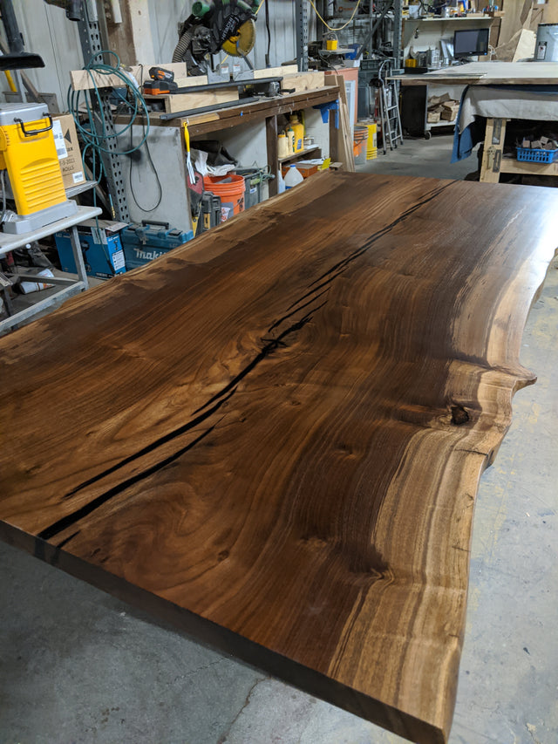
Query: The cardboard box at [68, 149] — depth (m)?
Result: 4.97
Query: For my depth test, please say which of pixel [345, 625] and pixel [339, 335] is the farther object.
Result: pixel [339, 335]
Query: Find the depth of pixel [97, 345]. Give it in m.
Result: 2.86
Query: Estimate how far from the lens pixel [445, 367] is. Give it in m.
Result: 2.74
Query: What distance is there between the cardboard box at [68, 149] and pixel [97, 345] (m)?
Result: 2.54
